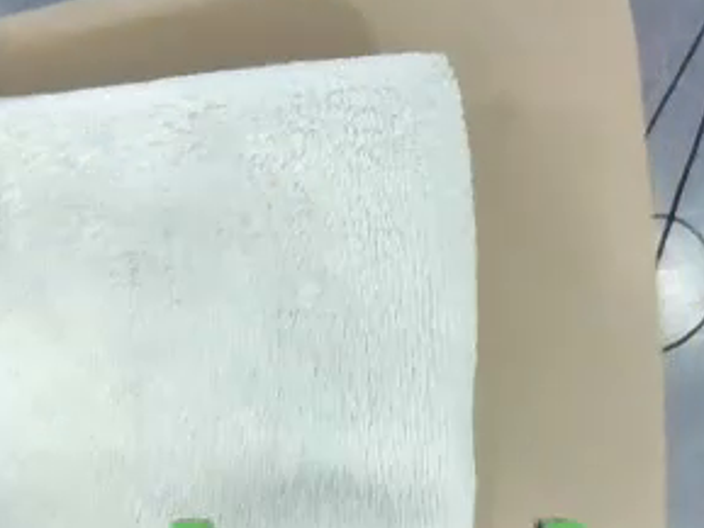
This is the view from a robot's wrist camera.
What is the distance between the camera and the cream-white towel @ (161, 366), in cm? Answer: ~22.0 cm
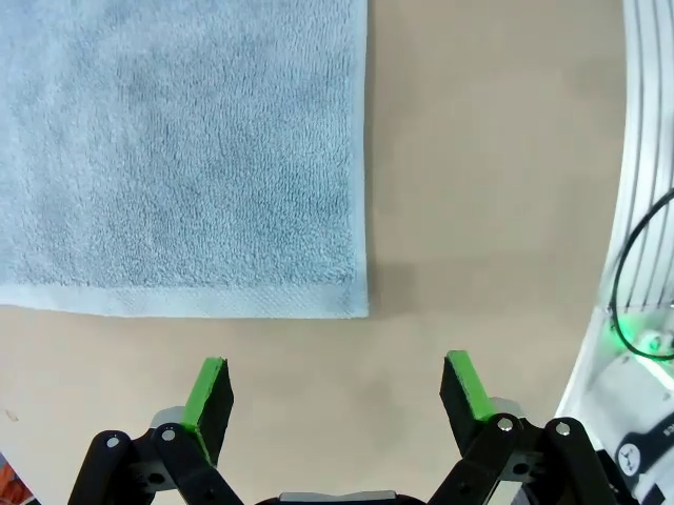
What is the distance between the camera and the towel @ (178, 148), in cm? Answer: ~16.9 cm
